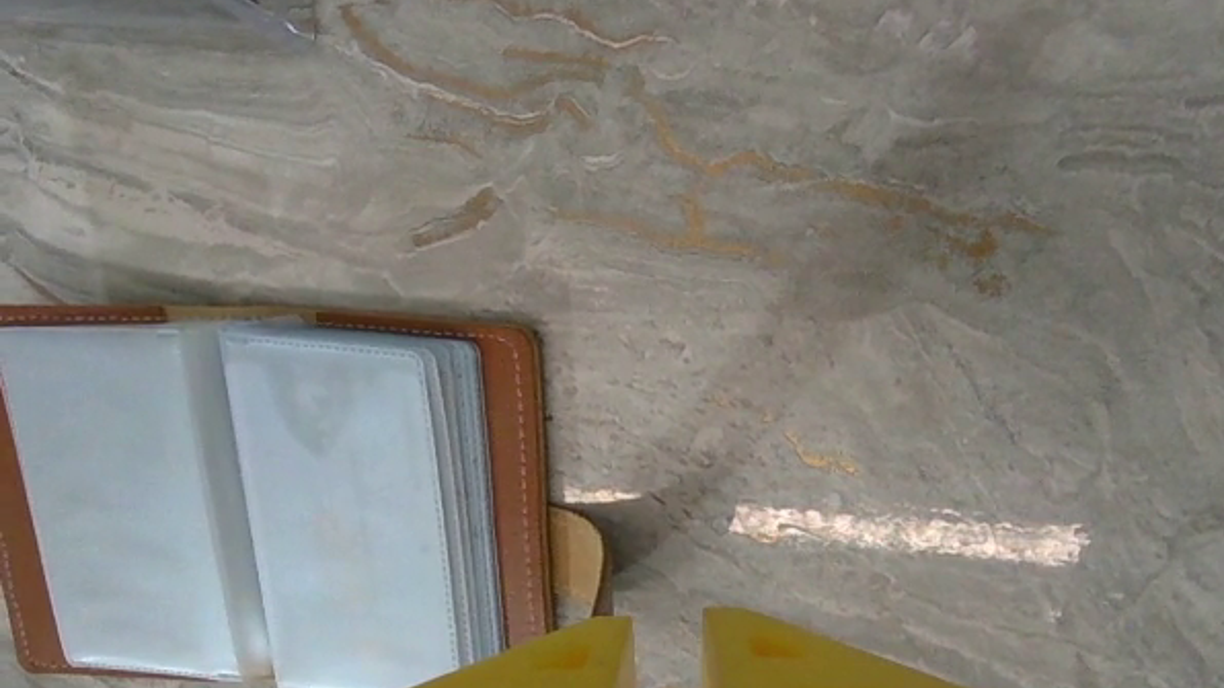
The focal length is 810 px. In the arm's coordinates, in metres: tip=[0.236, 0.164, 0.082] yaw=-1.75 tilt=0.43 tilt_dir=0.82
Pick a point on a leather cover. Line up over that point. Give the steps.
Leather cover: pixel (508, 350)
Spot straight below the gripper: (795, 455)
Gap right in the image ~ -0.059 m
Gap up in the image ~ 0.020 m
Image right, in the arm's axes = (cos(yaw), sin(yaw)) = (cos(-1.75), sin(-1.75)) = (-0.178, -0.984)
Image up, in the arm's axes = (-sin(yaw), cos(yaw)) = (0.984, -0.178)
Move = gap right * image right + gap up * image up = -0.059 * (-0.178, -0.984) + 0.020 * (0.984, -0.178) = (0.030, 0.054) m
Target = tip + move = (0.236, 0.164) + (0.030, 0.054) = (0.266, 0.218) m
Length of the move = sqrt(0.030**2 + 0.054**2) = 0.062 m
Lined up before moving (within 0.02 m)? 0.062 >= 0.02, so no
